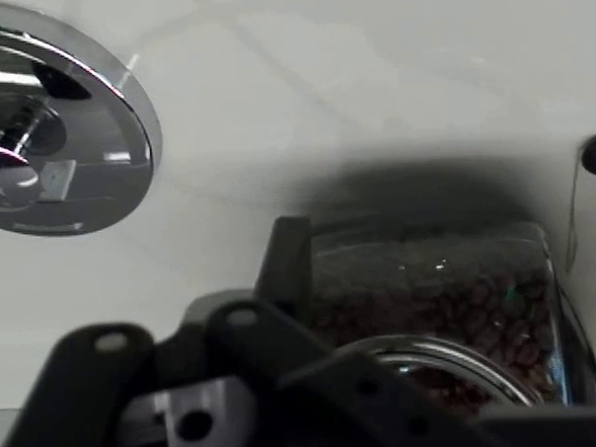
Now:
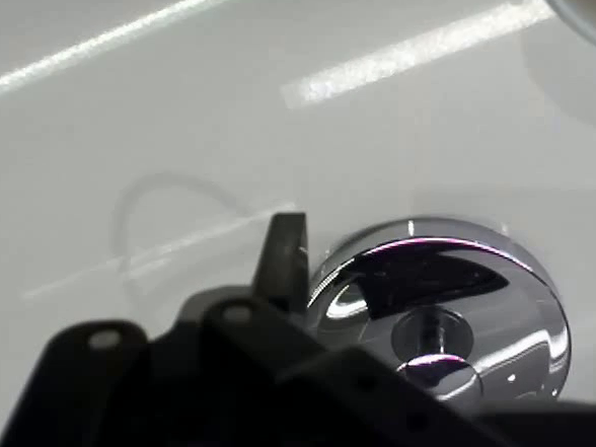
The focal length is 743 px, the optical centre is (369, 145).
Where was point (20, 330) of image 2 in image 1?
out of view
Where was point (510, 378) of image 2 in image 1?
[92, 175]
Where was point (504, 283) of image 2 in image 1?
[87, 95]
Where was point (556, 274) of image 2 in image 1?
[148, 89]
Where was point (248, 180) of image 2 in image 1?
out of view
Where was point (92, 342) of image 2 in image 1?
on the gripper
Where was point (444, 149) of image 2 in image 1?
out of view
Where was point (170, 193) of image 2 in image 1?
out of view
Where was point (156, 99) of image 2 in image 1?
out of view
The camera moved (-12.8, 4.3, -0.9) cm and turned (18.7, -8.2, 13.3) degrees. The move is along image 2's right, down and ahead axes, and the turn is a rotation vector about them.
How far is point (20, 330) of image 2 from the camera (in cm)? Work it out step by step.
Same point in image 1: out of view, so can't triangulate
Estimated depth ≈ 36.6 cm
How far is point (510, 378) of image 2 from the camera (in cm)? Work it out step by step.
Same point in image 1: (92, 175)
Lens distortion: small
Without the rotation = (92, 175) rotated by (-18.7, 8.2, -13.3) degrees = (234, 477)
Parallax in x = 234 − 510 = -276 px
Pixels from centre = 234 − 369 = -135 px
Depth = (focal length × move right − pixels from centre × move ahead) ÷ parallax = (743 × (-12.8) − (-135) × (-0.9)) ÷ (-276) = (-9510.4 − 121.5) ÷ (-276) = -9631.9 ÷ (-276) = 34.9 cm
